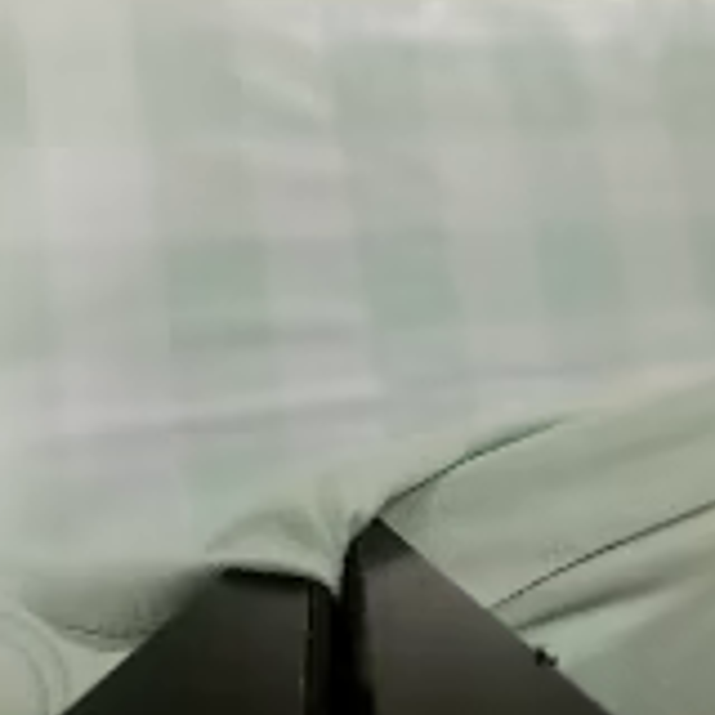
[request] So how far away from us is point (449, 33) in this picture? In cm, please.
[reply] around 45.1 cm
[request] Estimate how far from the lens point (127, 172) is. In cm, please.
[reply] around 39.1 cm
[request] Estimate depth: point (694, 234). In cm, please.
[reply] around 47.7 cm
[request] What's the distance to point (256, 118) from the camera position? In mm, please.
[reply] around 413 mm
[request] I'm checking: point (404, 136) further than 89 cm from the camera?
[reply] no
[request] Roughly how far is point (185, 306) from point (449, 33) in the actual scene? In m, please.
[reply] around 0.166 m
